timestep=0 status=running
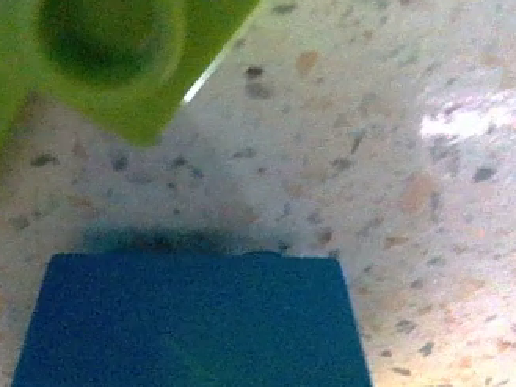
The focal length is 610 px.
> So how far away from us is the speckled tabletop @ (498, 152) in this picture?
roughly 6.9 centimetres
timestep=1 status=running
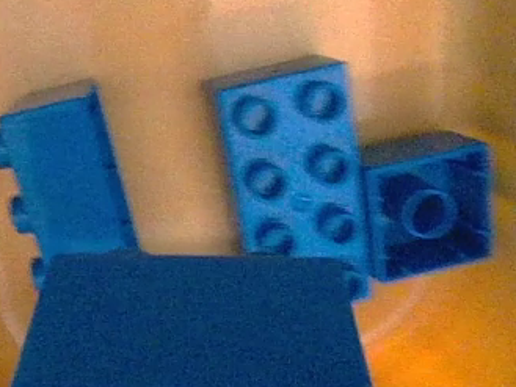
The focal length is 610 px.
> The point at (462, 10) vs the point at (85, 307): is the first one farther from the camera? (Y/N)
Y
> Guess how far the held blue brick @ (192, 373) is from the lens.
roughly 5.4 centimetres
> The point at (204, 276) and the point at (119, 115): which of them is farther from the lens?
the point at (119, 115)
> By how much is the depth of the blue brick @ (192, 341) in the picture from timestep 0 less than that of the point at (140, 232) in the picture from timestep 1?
11.2 centimetres
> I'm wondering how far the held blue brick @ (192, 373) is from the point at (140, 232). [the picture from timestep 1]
roughly 11.6 centimetres
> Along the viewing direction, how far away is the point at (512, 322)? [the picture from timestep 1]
roughly 16.7 centimetres
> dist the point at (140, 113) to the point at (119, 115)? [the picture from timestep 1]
roughly 0.5 centimetres
